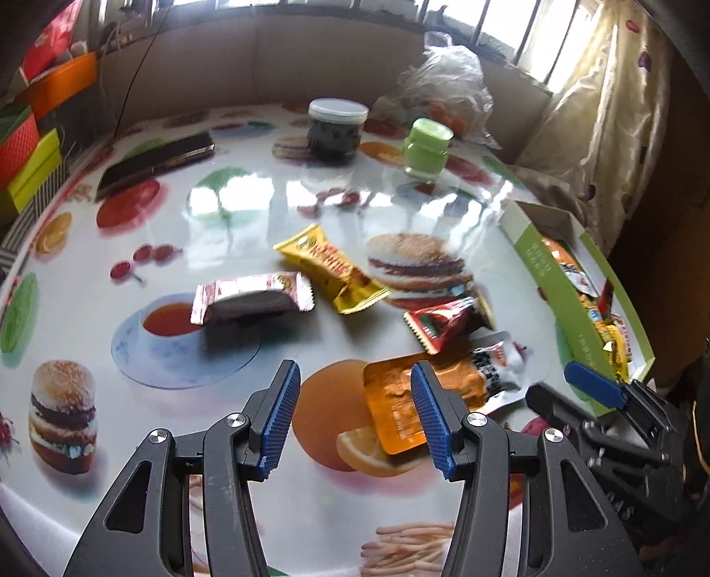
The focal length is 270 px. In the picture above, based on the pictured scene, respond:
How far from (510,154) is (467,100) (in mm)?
367

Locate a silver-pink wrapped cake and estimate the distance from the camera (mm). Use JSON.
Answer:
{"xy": [252, 297], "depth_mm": 152}

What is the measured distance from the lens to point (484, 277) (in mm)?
223

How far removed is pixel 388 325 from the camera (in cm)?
17.8

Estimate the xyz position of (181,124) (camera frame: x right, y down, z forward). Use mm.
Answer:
(-290, -293, 322)

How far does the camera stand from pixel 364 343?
0.17 meters

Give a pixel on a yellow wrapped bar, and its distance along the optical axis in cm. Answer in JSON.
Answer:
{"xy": [333, 268], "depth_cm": 17.2}

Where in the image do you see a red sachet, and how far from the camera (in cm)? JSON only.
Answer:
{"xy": [444, 326], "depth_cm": 16.5}

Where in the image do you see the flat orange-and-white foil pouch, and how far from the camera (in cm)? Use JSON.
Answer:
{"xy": [462, 379], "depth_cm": 15.6}

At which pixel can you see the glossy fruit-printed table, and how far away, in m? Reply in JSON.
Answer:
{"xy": [249, 213], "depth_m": 0.216}

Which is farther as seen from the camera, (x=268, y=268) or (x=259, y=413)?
(x=268, y=268)

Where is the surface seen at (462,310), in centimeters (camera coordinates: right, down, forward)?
(7.0, 0.8, 16.5)

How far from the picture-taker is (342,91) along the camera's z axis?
0.43 meters

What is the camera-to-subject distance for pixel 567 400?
110 mm

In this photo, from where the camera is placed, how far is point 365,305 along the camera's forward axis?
0.17m

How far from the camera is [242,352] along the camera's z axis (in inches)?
5.88

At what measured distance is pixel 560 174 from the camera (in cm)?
53.5

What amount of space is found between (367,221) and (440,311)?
10.9cm

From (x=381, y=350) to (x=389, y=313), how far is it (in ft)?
0.09

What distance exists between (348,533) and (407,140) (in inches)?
14.43

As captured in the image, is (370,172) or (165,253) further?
(370,172)

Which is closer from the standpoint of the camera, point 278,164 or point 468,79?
point 278,164
